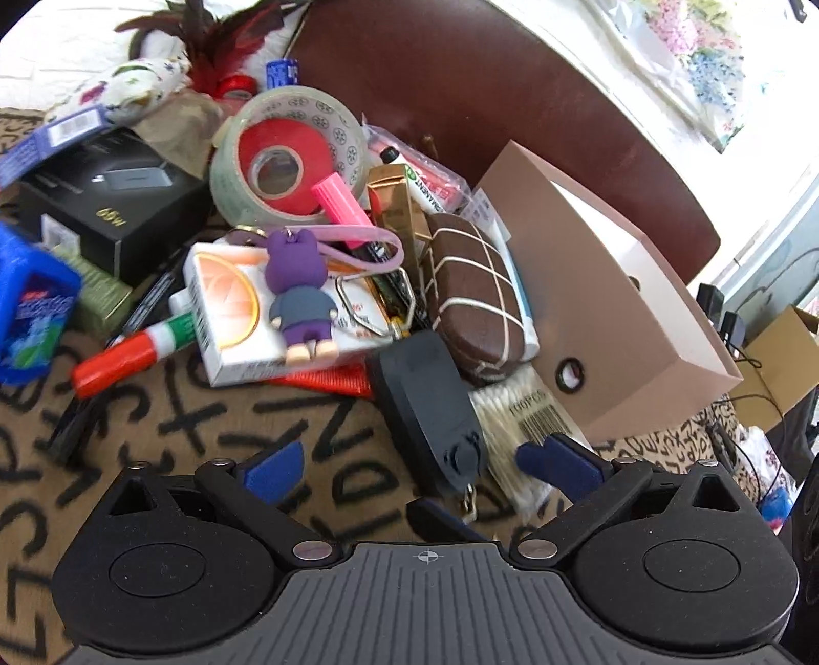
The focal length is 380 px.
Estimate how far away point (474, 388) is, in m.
0.231
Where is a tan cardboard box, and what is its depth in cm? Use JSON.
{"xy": [615, 317], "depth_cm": 22.5}
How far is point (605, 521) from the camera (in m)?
0.066
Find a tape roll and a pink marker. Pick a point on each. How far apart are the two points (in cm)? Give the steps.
Tape roll: pixel (289, 154), depth: about 20.5 cm
Pink marker: pixel (341, 202), depth: about 18.5 cm
Difference across the image: about 6.1 cm
Depth difference = 20.5 - 18.5 = 2.0 cm
Straight-line distance = sqrt(difference across the image^2 + depth difference^2) = sqrt(6.1^2 + 2.0^2) = 6.4 cm
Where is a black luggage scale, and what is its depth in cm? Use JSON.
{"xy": [428, 404], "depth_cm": 18.2}
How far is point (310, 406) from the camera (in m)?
0.187
